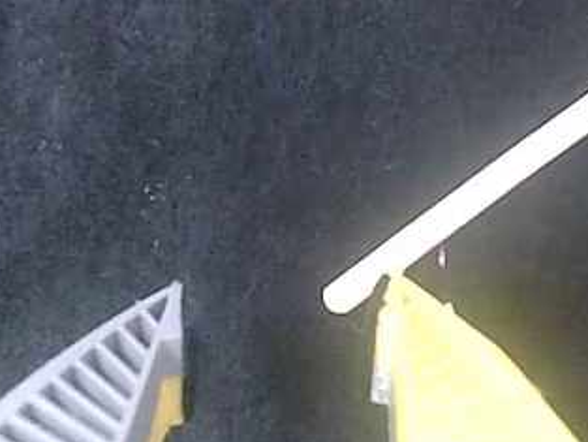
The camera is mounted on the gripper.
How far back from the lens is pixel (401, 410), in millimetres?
I'd estimate 108 millimetres.
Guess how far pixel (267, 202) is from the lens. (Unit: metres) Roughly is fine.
About 0.15 metres from the camera.
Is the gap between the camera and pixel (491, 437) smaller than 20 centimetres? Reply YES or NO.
YES.
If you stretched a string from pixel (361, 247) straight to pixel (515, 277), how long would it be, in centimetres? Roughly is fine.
About 3 centimetres apart.
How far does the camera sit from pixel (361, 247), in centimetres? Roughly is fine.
Somewhere near 15 centimetres.
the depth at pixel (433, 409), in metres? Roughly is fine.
I'd say 0.11 metres.
